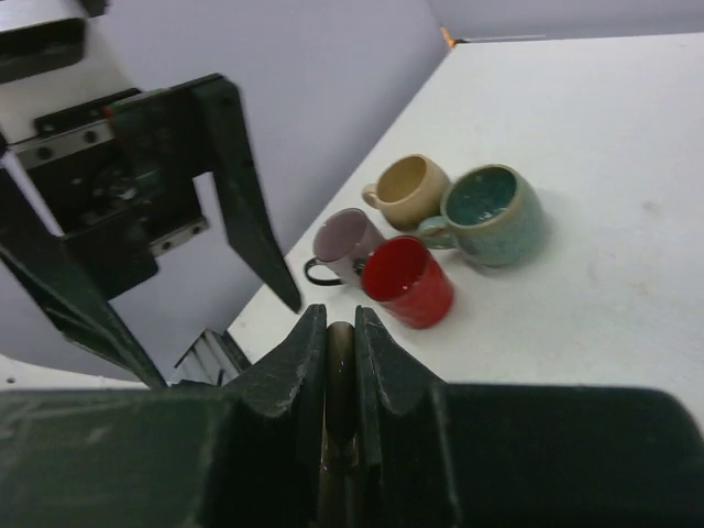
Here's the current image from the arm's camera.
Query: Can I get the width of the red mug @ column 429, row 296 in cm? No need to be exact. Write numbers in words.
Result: eight centimetres
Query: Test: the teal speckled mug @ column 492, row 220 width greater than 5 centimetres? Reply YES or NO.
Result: YES
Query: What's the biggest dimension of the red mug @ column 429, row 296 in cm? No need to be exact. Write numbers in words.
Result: eleven centimetres
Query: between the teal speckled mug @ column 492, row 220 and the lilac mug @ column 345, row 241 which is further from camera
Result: the lilac mug
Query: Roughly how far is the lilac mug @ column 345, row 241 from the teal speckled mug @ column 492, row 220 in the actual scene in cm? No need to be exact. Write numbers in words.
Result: twenty-one centimetres
